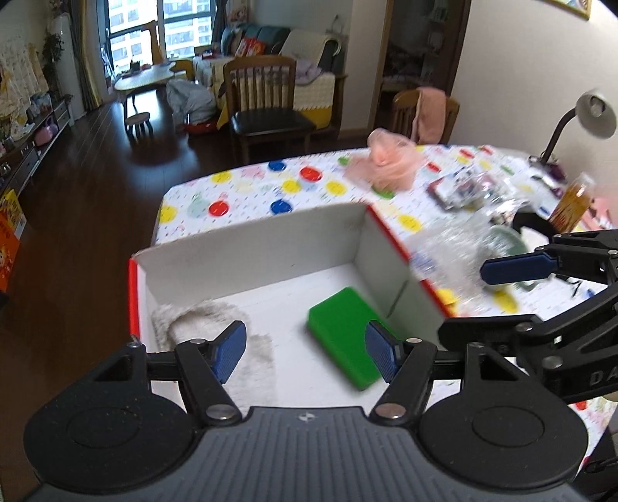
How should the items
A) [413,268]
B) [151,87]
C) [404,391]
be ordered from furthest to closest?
[151,87], [413,268], [404,391]

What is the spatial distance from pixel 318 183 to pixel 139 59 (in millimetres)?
4601

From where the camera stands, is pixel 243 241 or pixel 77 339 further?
pixel 77 339

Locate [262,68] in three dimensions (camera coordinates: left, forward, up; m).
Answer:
(0.258, 1.458, 1.144)

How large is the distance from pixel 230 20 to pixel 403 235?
4556 mm

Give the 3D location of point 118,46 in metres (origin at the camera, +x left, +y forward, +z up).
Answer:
(2.854, 2.803, 3.245)

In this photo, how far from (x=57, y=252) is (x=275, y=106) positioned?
164.1 cm

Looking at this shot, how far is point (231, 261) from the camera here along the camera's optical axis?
0.325 meters

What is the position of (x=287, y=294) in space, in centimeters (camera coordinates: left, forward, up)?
(2.3, 37.1, -4.6)

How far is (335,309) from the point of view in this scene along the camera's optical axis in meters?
0.323

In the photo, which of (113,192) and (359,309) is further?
(113,192)

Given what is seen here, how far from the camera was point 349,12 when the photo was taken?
1.486 metres

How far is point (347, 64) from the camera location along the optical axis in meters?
1.784

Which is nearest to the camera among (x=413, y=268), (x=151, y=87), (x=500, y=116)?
(x=413, y=268)

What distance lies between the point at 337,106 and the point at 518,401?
7.320ft

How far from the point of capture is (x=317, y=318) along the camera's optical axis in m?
0.314

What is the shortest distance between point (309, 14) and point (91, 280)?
2651 millimetres

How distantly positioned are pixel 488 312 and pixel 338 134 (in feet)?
6.792

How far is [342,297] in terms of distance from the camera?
0.333m

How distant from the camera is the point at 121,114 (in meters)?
2.730

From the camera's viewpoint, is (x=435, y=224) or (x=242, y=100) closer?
(x=435, y=224)

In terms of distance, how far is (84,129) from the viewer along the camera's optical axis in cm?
250.8

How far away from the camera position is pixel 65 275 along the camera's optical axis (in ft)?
3.857
